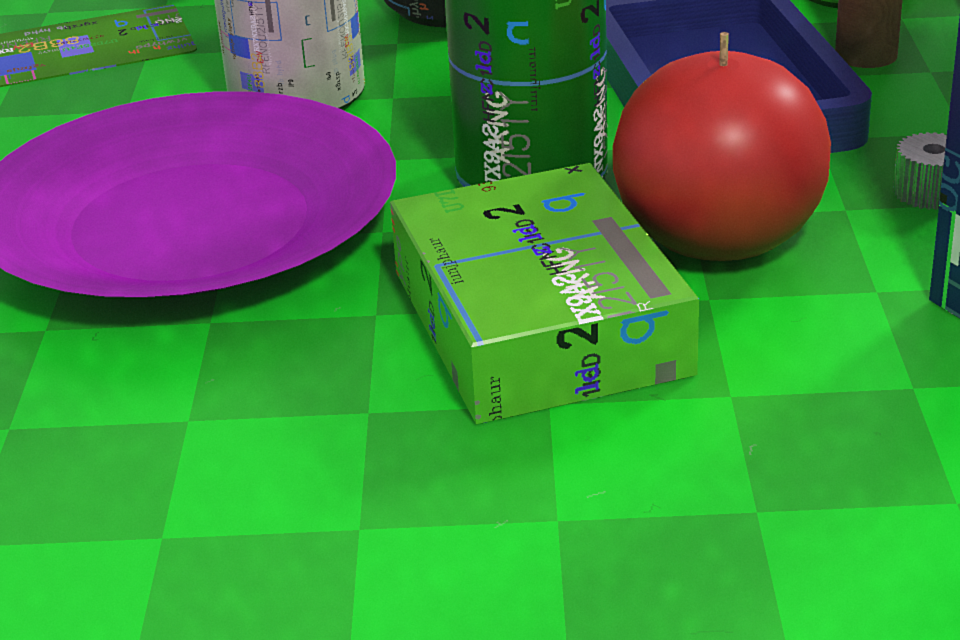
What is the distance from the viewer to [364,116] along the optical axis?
0.657 metres

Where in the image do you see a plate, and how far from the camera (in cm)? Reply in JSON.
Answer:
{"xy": [188, 193], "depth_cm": 60.4}

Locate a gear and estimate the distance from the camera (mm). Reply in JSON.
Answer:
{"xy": [920, 169], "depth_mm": 572}

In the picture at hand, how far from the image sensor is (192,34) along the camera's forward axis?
73.2cm

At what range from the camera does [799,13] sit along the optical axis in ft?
2.213

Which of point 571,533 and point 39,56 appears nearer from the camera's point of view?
point 571,533

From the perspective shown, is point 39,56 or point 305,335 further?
point 39,56

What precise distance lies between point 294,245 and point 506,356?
0.111m

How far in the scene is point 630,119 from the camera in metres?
0.536

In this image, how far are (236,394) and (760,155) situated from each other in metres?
0.171

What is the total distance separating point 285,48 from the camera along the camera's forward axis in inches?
24.92

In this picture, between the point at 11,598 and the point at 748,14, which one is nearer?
the point at 11,598

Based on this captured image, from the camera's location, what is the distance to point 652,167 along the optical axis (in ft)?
1.724

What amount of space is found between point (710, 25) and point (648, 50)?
33 mm

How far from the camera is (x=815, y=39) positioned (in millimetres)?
653

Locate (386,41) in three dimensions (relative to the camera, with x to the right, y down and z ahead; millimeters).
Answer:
(-39, -115, 715)

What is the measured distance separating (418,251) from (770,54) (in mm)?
225

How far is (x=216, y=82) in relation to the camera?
0.690m

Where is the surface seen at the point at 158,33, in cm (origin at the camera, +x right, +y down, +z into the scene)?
(-13.6, -12.1, 73.2)
